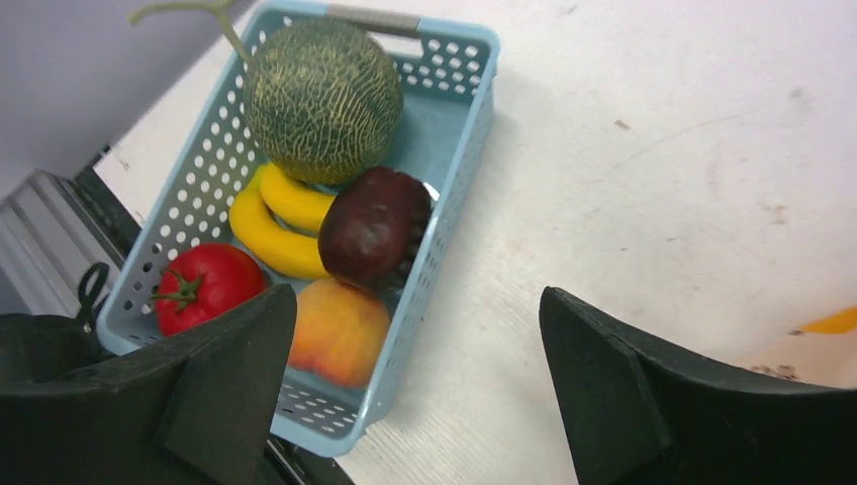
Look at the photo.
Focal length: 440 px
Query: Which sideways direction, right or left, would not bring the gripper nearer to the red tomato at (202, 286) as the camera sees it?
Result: right
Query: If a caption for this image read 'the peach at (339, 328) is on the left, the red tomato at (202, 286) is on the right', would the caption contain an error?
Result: yes
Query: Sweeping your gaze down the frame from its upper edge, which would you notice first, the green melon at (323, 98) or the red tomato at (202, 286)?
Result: the green melon
